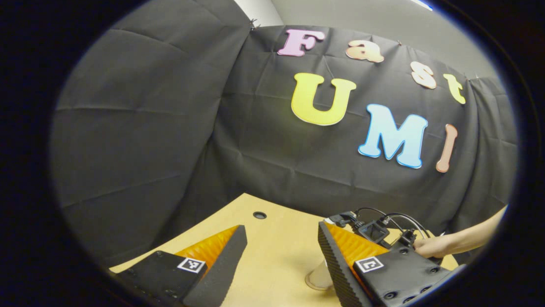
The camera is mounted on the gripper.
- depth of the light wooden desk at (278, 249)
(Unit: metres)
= 0.42
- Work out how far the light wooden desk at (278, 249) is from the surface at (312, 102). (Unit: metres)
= 0.82
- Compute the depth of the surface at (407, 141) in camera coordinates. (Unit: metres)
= 0.64
